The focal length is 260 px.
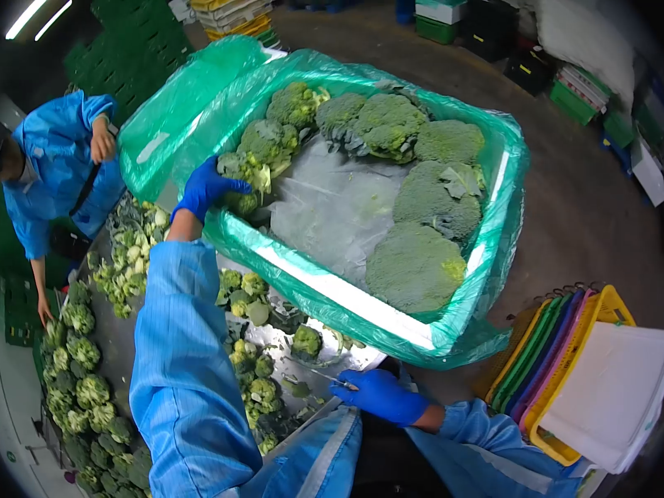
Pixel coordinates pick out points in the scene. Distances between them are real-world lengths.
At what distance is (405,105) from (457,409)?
0.512 m

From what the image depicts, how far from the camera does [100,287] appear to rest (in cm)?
66.7

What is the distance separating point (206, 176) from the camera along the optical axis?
1.211 feet

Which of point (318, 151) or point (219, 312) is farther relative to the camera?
point (318, 151)

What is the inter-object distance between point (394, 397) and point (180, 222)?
0.411 meters

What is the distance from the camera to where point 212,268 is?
317mm

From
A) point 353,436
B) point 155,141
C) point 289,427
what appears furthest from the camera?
point 155,141

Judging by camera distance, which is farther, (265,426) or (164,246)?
(265,426)

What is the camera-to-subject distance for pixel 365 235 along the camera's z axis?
1.459 feet

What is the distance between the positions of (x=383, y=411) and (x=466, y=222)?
0.301m

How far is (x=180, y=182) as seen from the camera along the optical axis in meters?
0.420

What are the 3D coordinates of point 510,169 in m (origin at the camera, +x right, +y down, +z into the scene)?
(0.267, -0.118, 0.300)

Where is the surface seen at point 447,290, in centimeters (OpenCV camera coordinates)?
(13.5, 4.8, 27.4)

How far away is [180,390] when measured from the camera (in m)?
0.184

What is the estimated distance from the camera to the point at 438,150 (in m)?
0.351

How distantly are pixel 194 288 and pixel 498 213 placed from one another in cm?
41.1

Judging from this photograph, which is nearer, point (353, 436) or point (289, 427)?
point (353, 436)

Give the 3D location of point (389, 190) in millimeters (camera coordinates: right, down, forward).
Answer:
(111, -112, 470)

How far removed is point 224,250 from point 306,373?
34.5cm

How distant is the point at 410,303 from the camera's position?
29.9 cm

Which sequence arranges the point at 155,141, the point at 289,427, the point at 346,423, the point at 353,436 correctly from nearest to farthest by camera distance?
the point at 353,436, the point at 346,423, the point at 289,427, the point at 155,141

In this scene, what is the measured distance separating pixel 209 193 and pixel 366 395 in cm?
40.6

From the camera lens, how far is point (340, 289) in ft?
1.040
